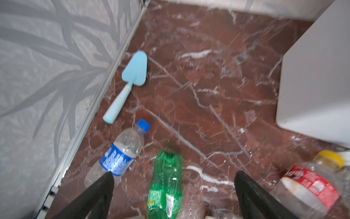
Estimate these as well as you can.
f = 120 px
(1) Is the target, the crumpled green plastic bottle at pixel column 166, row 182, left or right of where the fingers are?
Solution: Left
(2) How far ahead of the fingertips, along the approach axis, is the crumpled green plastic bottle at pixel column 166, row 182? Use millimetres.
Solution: 86 millimetres
